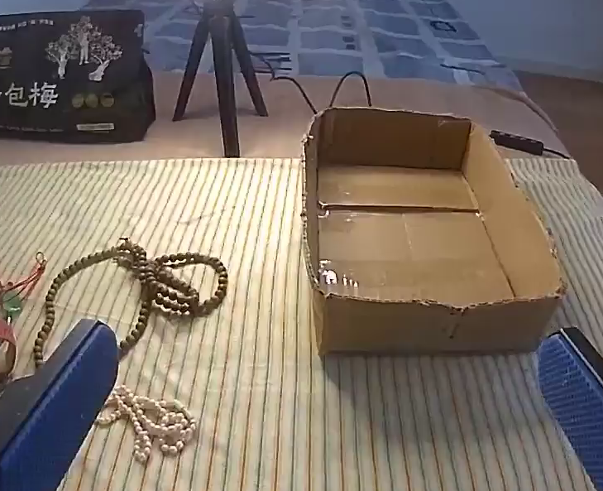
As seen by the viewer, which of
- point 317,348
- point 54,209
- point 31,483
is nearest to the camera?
point 31,483

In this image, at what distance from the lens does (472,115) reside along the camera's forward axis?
661 mm

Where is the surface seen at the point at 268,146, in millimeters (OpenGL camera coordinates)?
(-38, 112, -572)

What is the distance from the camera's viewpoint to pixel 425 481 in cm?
27.3

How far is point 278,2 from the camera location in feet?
3.860

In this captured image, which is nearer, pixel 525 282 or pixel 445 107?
pixel 525 282

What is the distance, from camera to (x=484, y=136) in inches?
18.46

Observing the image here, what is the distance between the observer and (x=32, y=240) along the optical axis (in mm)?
421

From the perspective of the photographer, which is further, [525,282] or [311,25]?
[311,25]

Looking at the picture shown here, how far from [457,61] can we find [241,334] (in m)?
0.740

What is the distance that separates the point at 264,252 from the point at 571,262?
0.905 feet

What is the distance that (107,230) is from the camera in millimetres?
438

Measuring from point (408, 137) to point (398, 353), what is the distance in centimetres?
25.6

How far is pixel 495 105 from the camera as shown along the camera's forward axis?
695mm

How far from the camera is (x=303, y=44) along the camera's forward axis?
35.77 inches

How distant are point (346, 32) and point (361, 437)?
887 millimetres

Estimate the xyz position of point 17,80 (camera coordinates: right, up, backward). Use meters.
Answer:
(-0.350, 0.188, -0.528)

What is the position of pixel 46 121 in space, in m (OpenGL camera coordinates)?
(-0.310, 0.140, -0.547)

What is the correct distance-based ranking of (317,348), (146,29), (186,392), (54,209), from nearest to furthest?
(186,392)
(317,348)
(54,209)
(146,29)

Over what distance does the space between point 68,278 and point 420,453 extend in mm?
295

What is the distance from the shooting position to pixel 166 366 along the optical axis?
0.332 m

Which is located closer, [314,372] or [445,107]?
[314,372]

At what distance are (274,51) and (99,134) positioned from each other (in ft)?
1.401
